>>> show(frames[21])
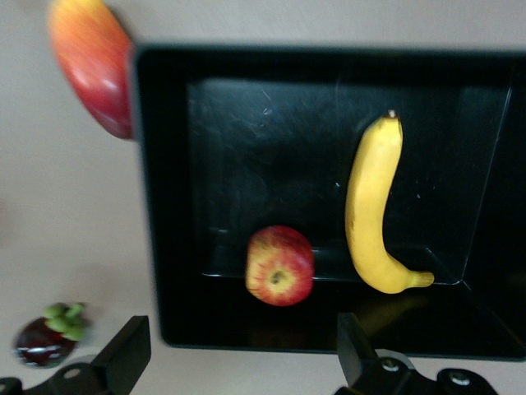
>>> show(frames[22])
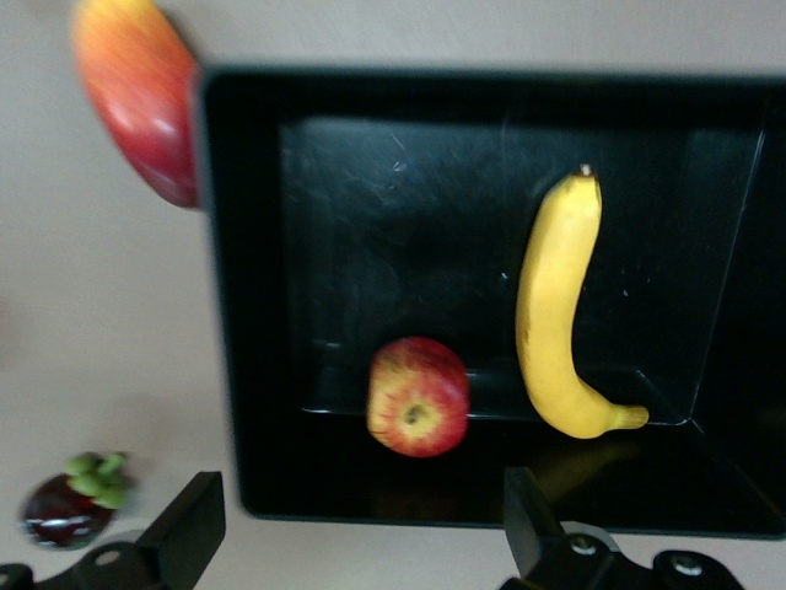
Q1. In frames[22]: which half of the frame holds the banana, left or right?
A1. Right.

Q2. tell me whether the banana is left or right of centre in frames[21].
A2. Right.

